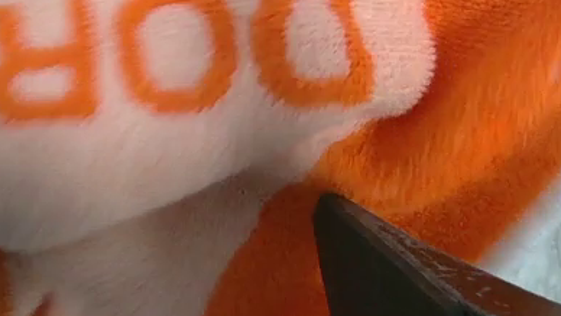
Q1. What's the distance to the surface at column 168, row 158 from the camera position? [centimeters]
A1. approximately 11.4 centimeters

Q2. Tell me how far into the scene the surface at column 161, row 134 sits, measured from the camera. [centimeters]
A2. approximately 11.3 centimeters

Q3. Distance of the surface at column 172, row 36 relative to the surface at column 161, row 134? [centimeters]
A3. approximately 1.8 centimeters

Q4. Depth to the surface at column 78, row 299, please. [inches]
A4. approximately 5.0 inches

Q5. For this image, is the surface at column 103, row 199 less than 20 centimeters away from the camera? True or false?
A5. true

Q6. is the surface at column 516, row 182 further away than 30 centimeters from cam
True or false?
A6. false

